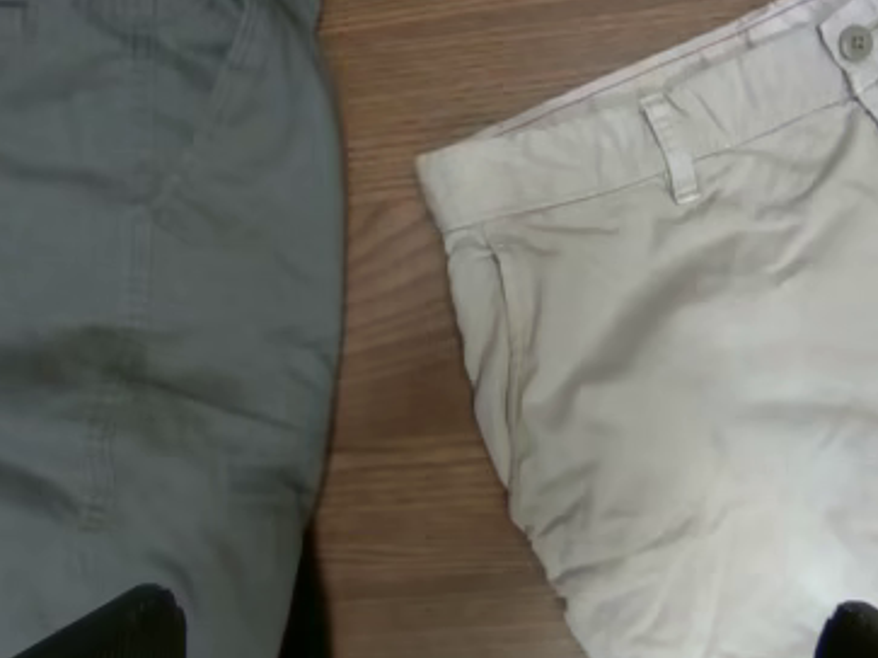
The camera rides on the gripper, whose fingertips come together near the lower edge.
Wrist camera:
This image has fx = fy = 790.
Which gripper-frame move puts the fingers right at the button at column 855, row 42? Right: 17.3 centimeters, up: 4.0 centimeters, forward: 34.7 centimeters.
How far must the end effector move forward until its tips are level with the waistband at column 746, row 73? About 34.3 centimeters.
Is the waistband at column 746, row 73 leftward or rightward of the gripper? Right.
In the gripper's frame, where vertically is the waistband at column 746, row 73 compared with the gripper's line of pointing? Up: 2.5 centimeters.
